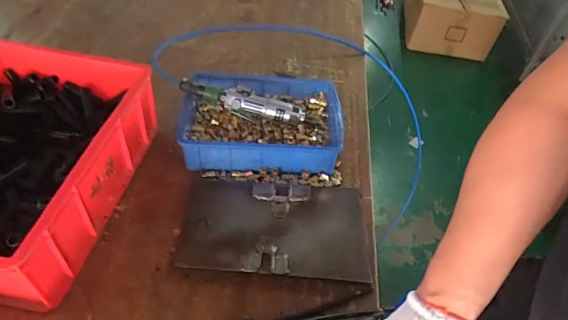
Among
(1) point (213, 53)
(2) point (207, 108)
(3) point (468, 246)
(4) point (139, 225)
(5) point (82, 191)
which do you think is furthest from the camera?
(1) point (213, 53)

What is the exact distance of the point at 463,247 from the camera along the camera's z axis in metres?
0.40

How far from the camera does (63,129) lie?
0.76 metres

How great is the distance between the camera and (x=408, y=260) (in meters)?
1.54

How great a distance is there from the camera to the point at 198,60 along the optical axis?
42.08 inches

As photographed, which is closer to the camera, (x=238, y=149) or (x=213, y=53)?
(x=238, y=149)

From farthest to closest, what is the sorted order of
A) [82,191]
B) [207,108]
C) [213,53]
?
[213,53]
[207,108]
[82,191]

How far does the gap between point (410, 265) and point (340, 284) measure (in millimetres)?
1006

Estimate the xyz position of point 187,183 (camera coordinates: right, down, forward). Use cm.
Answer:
(-17.6, 4.3, 74.6)

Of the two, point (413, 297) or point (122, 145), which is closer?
point (413, 297)

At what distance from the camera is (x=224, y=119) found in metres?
0.81

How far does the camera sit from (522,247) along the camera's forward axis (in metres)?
0.40

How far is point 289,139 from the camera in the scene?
79.4 cm

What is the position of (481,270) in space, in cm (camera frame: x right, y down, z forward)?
(18.9, 10.5, 39.1)

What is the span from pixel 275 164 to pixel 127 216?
0.885 feet

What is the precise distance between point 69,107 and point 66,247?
0.31 metres

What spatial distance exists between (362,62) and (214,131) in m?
0.48

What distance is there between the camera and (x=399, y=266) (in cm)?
153.0

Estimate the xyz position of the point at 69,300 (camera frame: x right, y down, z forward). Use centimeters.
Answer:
(-30.4, 19.8, 57.9)

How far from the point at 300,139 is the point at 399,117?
4.654 ft

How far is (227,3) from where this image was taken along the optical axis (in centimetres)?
127.3

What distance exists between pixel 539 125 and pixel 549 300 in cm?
15.9
